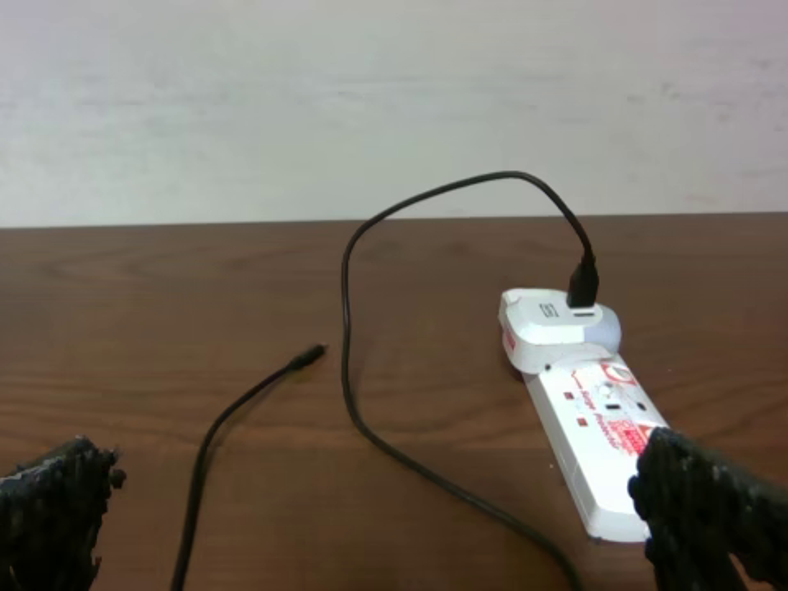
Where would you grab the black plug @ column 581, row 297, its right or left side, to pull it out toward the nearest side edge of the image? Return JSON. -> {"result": "right"}
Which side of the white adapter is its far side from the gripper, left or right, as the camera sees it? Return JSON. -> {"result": "right"}
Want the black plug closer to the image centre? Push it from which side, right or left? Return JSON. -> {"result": "right"}
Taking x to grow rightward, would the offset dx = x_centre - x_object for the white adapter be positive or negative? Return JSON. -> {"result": "negative"}
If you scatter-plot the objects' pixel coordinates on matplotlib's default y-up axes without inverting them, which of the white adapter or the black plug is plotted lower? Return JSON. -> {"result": "the black plug"}
